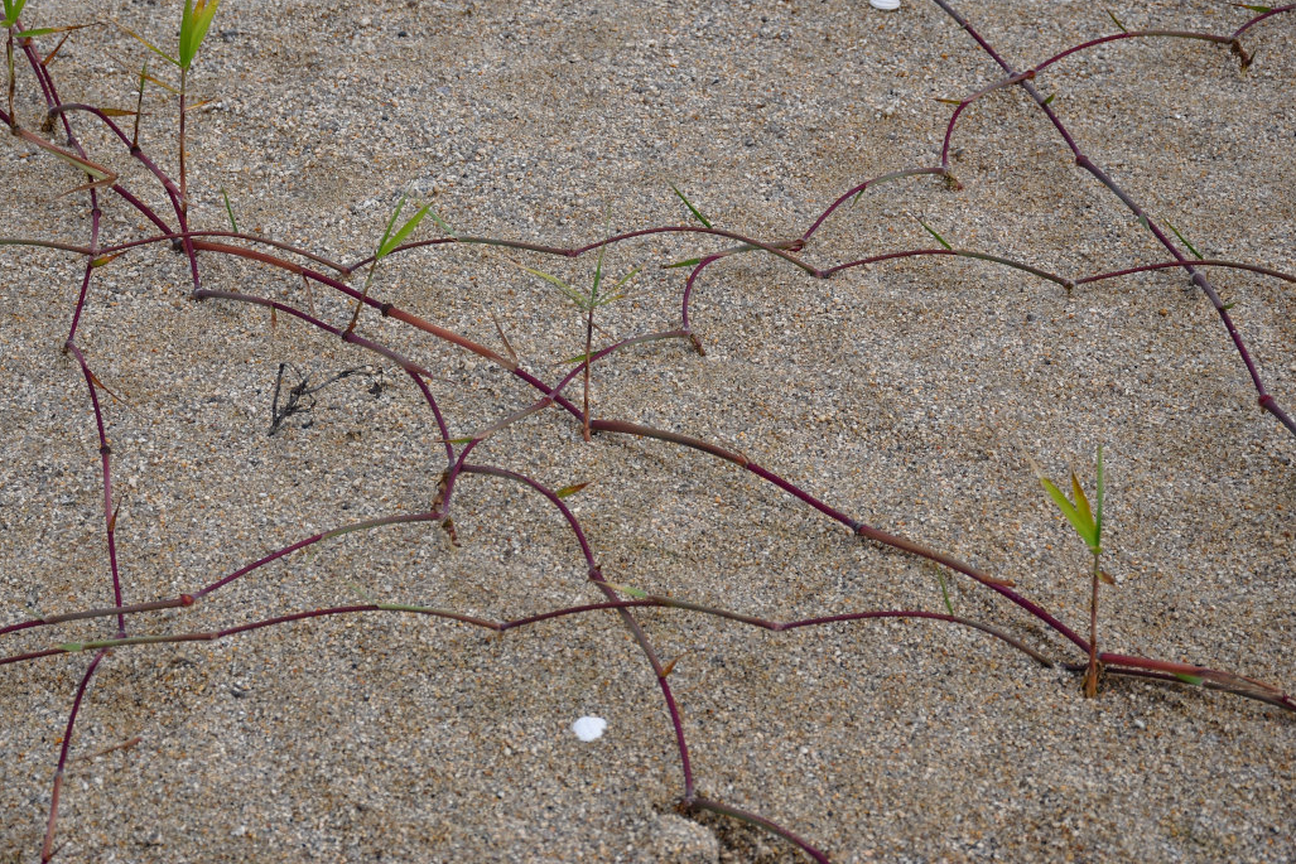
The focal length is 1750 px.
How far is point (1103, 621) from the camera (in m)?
1.258
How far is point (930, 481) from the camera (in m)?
1.352
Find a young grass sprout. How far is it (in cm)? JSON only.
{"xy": [1093, 544], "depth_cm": 114.4}
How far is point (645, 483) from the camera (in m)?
1.353
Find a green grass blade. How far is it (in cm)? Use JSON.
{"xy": [1101, 493], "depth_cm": 118.6}
